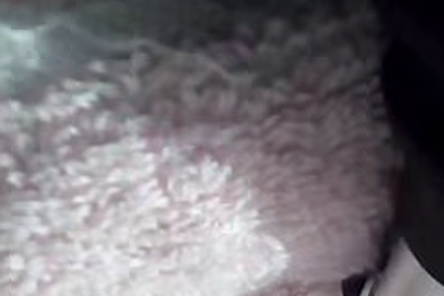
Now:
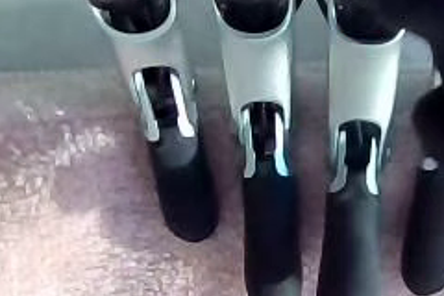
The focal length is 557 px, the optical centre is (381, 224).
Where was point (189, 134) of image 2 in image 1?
moved
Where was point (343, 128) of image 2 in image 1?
moved
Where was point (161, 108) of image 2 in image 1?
moved
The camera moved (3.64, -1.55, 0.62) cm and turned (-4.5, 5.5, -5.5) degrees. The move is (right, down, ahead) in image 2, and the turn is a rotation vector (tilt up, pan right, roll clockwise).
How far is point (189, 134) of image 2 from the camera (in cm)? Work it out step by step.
Same point in image 1: it moved, so can't triangulate
Depth ≈ 13.9 cm
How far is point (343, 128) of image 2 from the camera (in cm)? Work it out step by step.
Same point in image 1: it moved, so can't triangulate
Depth ≈ 13.9 cm
